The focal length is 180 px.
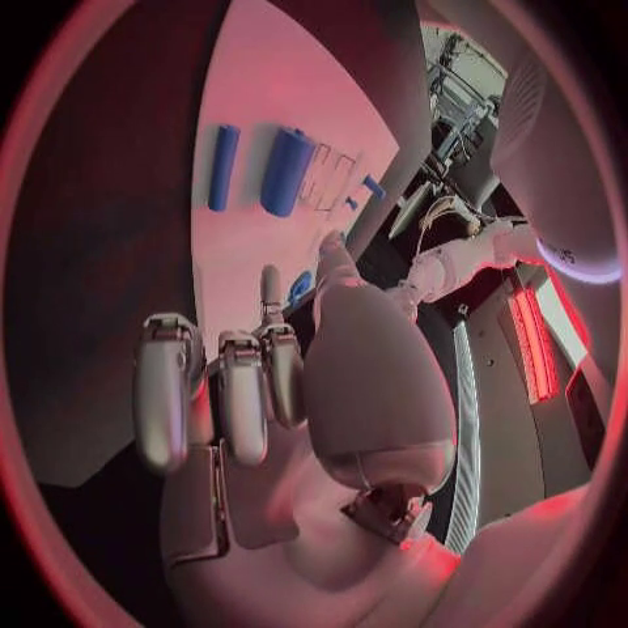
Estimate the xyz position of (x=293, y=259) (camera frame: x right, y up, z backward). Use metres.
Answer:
(-0.029, 0.074, -0.301)

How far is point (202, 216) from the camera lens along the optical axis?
0.119 meters

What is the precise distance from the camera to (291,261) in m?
0.295

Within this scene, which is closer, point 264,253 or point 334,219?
point 264,253

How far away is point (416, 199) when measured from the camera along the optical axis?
135.4 centimetres

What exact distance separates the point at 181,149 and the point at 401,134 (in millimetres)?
373

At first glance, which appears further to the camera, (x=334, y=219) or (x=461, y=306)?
(x=461, y=306)

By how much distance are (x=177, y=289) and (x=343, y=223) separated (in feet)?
1.040

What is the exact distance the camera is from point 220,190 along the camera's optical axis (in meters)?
0.100

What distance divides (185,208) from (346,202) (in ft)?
0.822

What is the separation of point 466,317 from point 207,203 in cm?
349.7

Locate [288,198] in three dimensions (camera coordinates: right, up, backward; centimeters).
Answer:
(-1.9, 7.9, -14.0)

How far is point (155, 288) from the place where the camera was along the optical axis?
0.122 metres

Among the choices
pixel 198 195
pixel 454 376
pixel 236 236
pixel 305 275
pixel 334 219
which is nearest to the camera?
pixel 198 195

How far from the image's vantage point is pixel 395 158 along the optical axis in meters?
0.313

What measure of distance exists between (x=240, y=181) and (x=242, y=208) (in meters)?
0.025

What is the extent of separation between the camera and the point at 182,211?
10.5 centimetres

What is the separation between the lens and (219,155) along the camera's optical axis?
8.5cm

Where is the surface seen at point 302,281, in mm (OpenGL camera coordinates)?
(-16, 54, -384)

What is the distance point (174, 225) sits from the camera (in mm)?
107

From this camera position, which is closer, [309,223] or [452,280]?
[309,223]

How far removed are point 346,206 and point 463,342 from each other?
303.0 centimetres

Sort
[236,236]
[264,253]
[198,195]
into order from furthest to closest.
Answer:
[264,253], [236,236], [198,195]
